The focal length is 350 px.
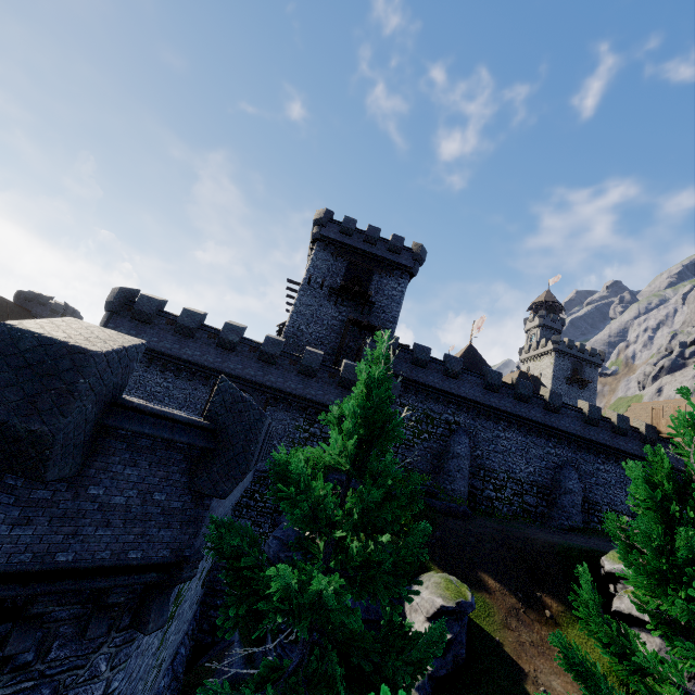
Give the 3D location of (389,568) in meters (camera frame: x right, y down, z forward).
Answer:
(0.72, 3.80, 5.98)

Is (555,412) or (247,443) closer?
(247,443)

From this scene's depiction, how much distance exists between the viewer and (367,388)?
7566mm

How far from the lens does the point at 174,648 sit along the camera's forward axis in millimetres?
14875

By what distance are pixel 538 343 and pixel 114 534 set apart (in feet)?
263

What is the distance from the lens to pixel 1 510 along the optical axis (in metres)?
4.74

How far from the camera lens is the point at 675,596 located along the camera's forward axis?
5.13 metres

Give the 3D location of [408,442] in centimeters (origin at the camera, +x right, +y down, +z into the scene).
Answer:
(507, 785, 2872)

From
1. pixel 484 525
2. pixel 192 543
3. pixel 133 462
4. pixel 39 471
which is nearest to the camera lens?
pixel 39 471

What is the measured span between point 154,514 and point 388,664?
4.70 meters

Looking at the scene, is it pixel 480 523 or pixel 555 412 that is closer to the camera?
pixel 480 523

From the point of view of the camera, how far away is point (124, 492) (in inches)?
231

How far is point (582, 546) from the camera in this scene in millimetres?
19156

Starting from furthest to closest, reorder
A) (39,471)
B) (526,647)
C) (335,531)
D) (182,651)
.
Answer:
(182,651) > (526,647) > (335,531) > (39,471)

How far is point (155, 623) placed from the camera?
6539mm

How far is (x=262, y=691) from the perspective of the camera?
17.1 ft

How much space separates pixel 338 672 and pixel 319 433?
19.7m

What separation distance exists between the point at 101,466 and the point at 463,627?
12.8 metres

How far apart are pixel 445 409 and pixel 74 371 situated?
28566 mm

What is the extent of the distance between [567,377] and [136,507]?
2985 inches

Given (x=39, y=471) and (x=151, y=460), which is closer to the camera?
(x=39, y=471)

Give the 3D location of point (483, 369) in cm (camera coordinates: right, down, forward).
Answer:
(1238, 202, 3156)

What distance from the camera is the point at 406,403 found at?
2953cm
